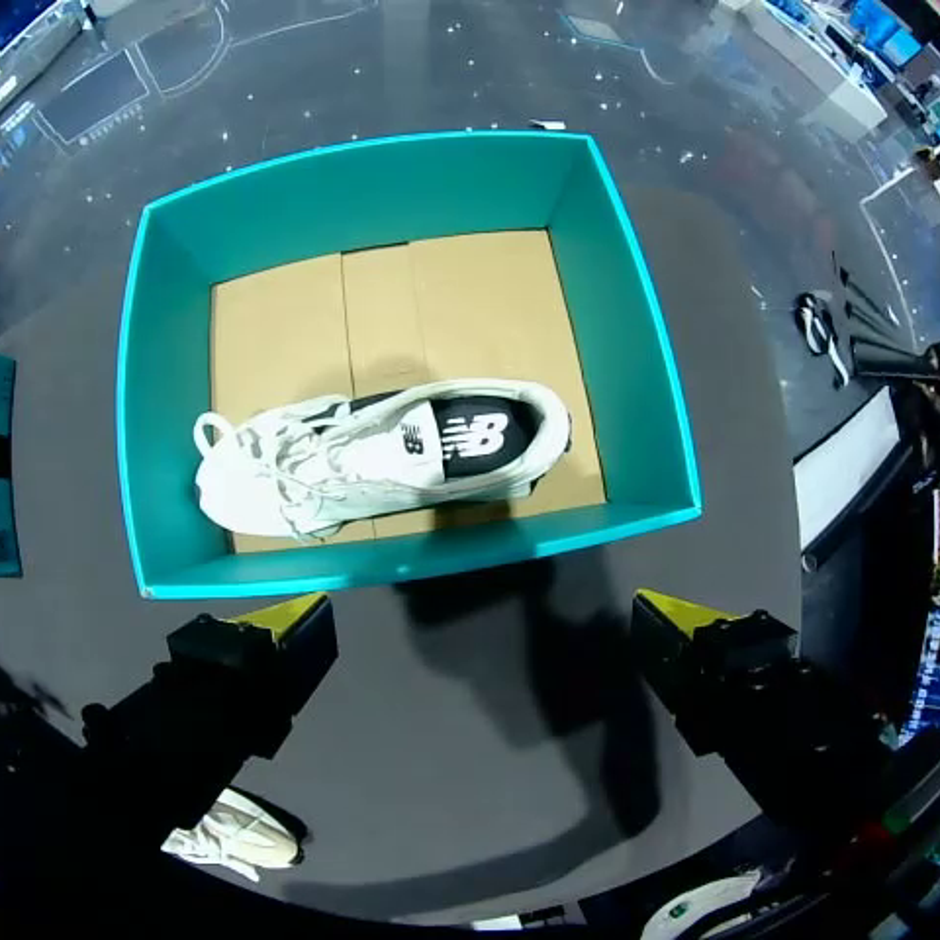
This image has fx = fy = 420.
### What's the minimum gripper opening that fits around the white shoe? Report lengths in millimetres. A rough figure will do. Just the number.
76

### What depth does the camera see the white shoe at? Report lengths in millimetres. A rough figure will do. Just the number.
261

